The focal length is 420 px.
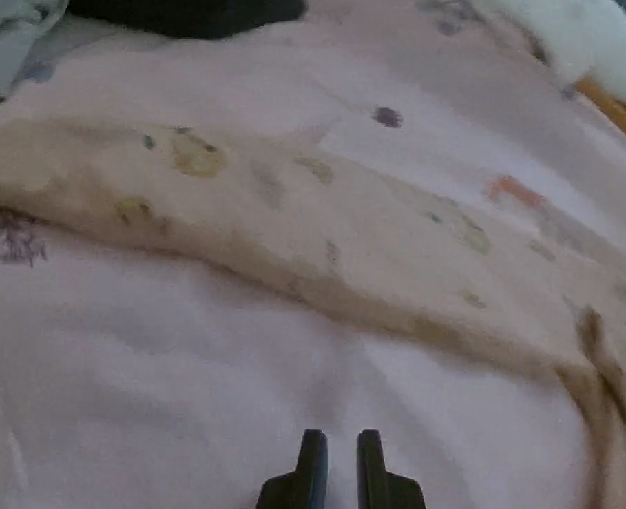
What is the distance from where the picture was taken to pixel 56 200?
0.160 m

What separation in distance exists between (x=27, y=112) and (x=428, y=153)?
0.287m

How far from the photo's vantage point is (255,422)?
13.2cm

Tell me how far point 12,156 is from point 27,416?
12.8 cm

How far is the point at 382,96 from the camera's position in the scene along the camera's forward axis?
38.1 centimetres

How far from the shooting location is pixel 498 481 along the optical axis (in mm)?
143

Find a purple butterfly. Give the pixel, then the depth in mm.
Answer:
(3,244), 145 mm

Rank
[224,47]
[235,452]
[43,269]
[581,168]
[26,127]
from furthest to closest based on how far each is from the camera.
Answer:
[581,168] > [224,47] > [26,127] > [43,269] > [235,452]

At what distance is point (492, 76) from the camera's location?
49.9 cm

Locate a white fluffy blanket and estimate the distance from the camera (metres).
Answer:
(560,13), 0.458 metres

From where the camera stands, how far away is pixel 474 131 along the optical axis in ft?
1.348

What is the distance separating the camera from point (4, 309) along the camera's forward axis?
0.127 meters

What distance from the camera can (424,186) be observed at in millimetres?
282

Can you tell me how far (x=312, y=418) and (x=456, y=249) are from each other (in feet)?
0.476

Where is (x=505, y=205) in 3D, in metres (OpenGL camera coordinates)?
(0.150, 0.044, -0.315)

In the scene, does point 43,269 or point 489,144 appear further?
point 489,144

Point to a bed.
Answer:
[91, 384]

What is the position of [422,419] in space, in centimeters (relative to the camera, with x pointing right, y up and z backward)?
(4.2, -6.3, -15.3)

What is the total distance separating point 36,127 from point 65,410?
0.155 metres

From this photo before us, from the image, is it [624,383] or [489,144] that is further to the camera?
[489,144]
